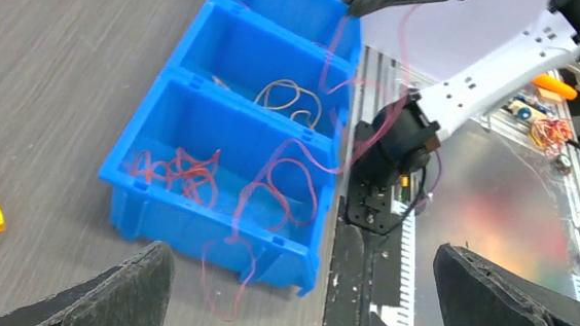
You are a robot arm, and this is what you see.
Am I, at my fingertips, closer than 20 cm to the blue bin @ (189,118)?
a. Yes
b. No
b.
